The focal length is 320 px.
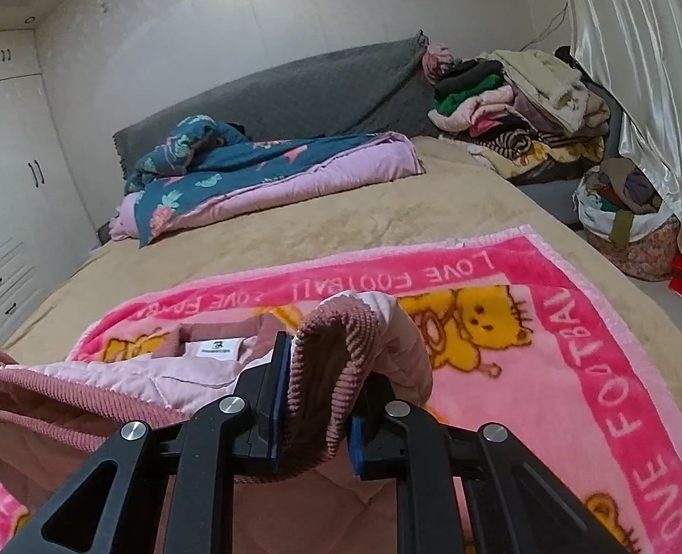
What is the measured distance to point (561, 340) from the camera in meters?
0.35

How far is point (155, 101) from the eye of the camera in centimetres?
175.4

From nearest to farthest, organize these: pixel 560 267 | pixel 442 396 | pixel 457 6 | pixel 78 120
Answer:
1. pixel 442 396
2. pixel 560 267
3. pixel 457 6
4. pixel 78 120

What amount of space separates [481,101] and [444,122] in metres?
0.30

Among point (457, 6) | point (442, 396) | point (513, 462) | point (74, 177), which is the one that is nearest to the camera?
point (513, 462)

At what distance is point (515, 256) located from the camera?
0.52 m

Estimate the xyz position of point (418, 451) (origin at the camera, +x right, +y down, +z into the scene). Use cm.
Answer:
(1.8, 3.9, 6.3)

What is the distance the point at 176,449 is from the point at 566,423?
35.9 centimetres

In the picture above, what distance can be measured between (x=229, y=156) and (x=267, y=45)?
985 millimetres

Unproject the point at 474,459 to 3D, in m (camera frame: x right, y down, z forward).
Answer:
(0.032, 0.043, 0.063)

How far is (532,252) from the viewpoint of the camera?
1.710 feet

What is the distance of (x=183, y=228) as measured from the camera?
4.075 feet

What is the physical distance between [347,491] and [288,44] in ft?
7.16

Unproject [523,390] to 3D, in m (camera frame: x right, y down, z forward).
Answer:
(0.210, 0.131, 0.311)

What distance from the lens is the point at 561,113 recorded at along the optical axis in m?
1.03

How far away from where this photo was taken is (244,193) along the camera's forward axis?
113.8 centimetres

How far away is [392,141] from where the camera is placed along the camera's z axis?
3.823 ft

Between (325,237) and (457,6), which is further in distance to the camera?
(457,6)

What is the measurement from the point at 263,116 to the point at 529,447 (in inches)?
75.94

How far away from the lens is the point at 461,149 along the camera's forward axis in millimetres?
1298

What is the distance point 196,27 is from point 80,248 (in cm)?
199.6

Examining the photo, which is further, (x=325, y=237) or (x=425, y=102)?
(x=425, y=102)

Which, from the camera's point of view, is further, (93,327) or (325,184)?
(325,184)
